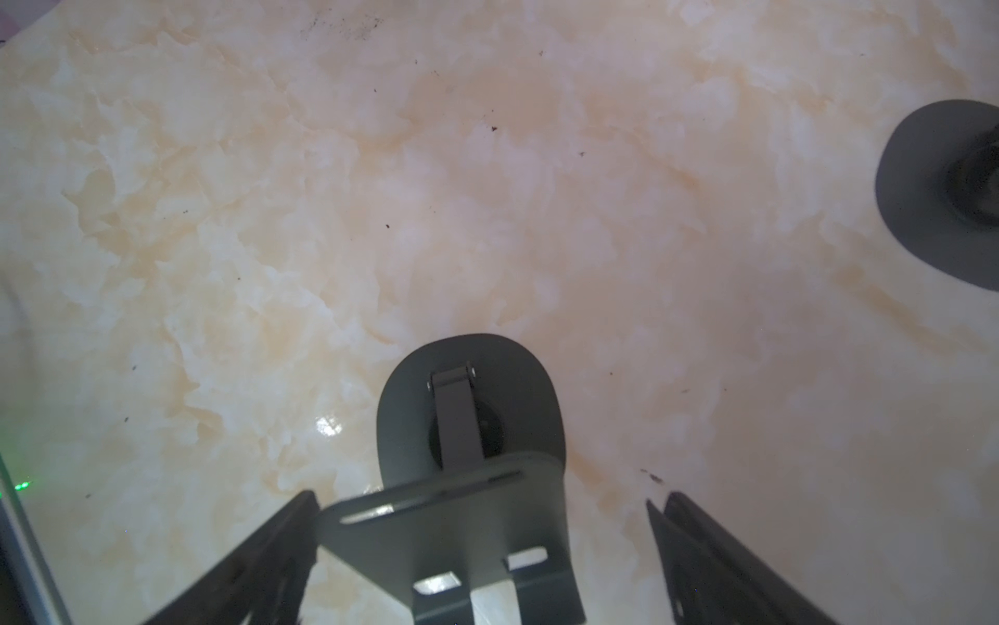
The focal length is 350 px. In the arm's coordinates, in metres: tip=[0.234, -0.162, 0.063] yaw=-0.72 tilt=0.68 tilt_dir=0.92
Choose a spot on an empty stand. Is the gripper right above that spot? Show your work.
Empty stand: at (519, 412)
Where the gripper would land: (483, 514)
Offset right in the picture ≈ 0.013 m
Offset up in the picture ≈ 0.022 m
Picture right, in the arm's axes = (cos(yaw), sin(yaw)) = (cos(-0.72), sin(-0.72)) = (0.752, -0.659)
Picture up, in the arm's axes = (-sin(yaw), cos(yaw)) = (0.659, 0.752)
Move = offset right × picture right + offset up × picture up = 0.013 × (0.752, -0.659) + 0.022 × (0.659, 0.752) = (0.024, 0.008) m
Target = tip + move = (0.234, -0.162) + (0.024, 0.008) = (0.258, -0.154) m
Length of the move = √(0.024² + 0.008²) = 0.025 m
Lined up (within 0.02 m)? 0.025 ≥ 0.02, so no
